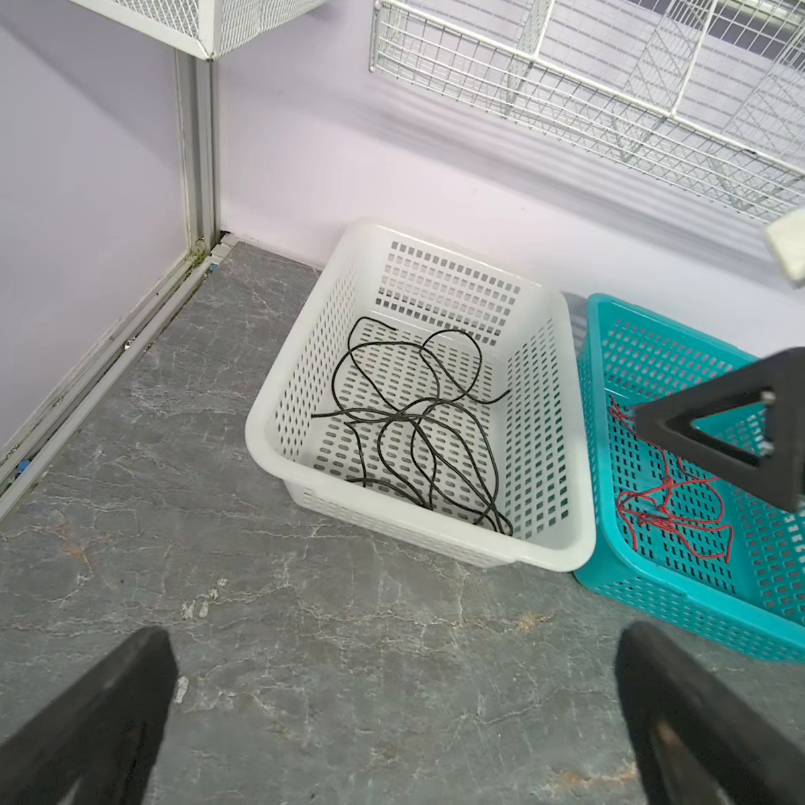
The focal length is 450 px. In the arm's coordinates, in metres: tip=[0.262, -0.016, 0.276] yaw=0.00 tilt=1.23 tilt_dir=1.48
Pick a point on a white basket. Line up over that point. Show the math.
White basket: at (283, 418)
Spot straight below the gripper: (268, 790)
Gap right in the image ≈ -0.030 m (measured parallel to the ground, though from here the point appears right of the landing spot)
Gap up in the image ≈ 0.208 m
Image right, in the arm's axes = (cos(yaw), sin(yaw)) = (cos(0.00), sin(0.00)) = (1.000, 0.000)
Image up, in the arm's axes = (-sin(yaw), cos(yaw)) = (0.000, 1.000)
Move = gap right · image right + gap up · image up = -0.030 · (1.000, 0.000) + 0.208 · (0.000, 1.000) = (-0.030, 0.208) m
New position = tip + move = (0.262, -0.016) + (-0.030, 0.208) = (0.232, 0.192) m
Distance to move = √((-0.030)² + 0.208²) = 0.210 m
Lined up before moving (within 0.02 m)? 0.210 ≥ 0.02, so no
